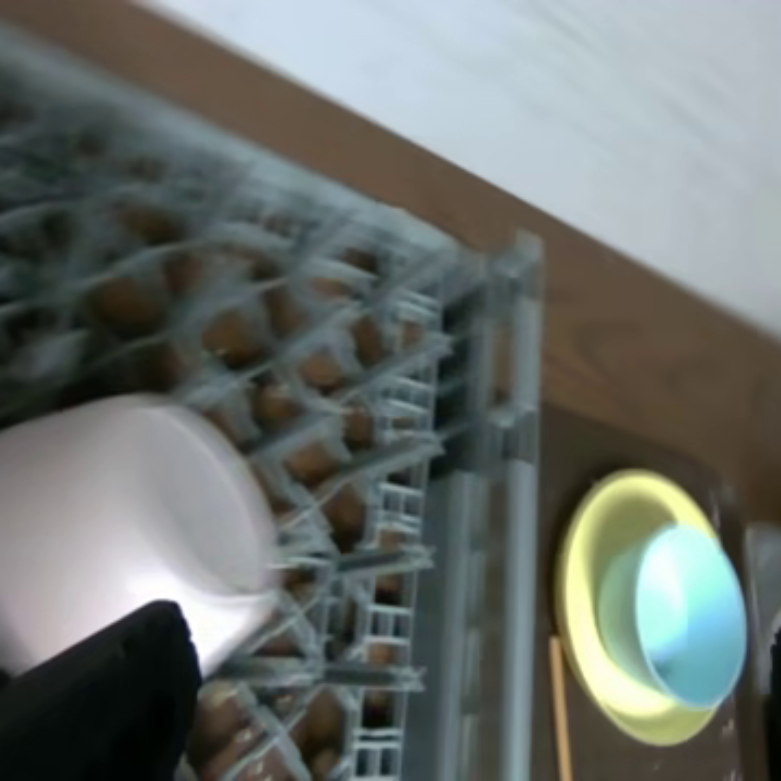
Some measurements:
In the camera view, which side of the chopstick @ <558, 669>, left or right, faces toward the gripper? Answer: left
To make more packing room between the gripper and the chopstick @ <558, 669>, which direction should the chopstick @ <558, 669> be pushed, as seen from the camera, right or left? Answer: right
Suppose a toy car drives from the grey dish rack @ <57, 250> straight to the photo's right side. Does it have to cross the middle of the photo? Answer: yes
